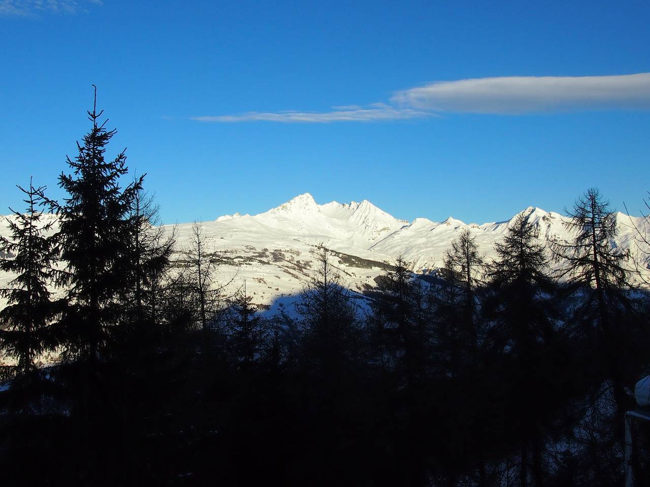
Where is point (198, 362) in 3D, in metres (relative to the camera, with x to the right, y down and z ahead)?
(-5.92, 5.61, 23.81)

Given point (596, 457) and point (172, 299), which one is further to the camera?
point (172, 299)

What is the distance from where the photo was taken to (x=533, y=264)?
21.2 m

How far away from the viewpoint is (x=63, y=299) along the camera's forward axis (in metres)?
13.5

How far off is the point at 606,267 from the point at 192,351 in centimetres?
1762

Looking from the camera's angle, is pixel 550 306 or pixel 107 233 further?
pixel 550 306

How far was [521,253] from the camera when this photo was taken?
69.8 feet

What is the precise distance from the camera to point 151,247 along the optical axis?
59.9 feet

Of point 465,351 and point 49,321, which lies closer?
point 49,321

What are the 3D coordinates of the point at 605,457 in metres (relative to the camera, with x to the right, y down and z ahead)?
(9.37, 7.16, 16.98)

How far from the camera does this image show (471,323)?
24.7m

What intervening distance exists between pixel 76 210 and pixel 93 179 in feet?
3.06

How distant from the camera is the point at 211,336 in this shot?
2373cm

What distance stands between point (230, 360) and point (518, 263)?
42.2 feet

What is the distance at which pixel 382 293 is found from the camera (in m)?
23.2

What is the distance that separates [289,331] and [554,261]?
36.2m

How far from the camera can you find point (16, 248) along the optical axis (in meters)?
14.2

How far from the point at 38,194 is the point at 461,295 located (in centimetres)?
1950

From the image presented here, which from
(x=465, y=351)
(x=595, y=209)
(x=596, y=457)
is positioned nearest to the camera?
(x=596, y=457)

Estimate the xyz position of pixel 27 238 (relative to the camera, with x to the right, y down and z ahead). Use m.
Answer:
(-8.24, -0.15, 14.06)

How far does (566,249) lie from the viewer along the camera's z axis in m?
21.5

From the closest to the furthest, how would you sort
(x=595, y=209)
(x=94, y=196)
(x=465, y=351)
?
(x=94, y=196), (x=595, y=209), (x=465, y=351)

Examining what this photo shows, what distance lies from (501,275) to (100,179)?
52.3ft
